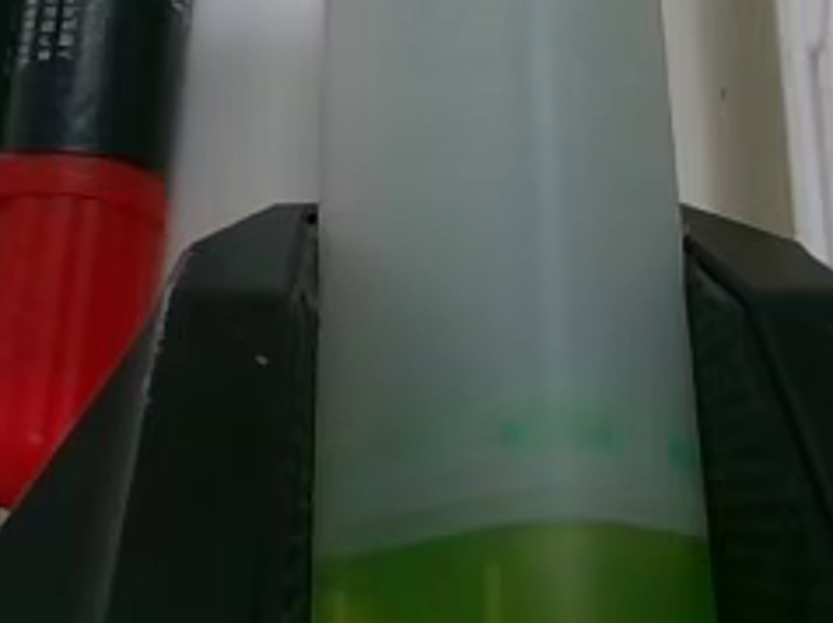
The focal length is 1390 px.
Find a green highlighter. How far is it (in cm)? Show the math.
Position in the image: (495, 358)
Opposite edges: (320, 243), (680, 243)
Size in the image = 680 - 320 = 360 px
Real size ~ 2.3 cm
Depth = focal length * real size / size in the image = 1390 * 2.3 / 360 = 8.9 cm
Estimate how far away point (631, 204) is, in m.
0.087
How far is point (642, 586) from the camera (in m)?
0.073
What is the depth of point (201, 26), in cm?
15.6
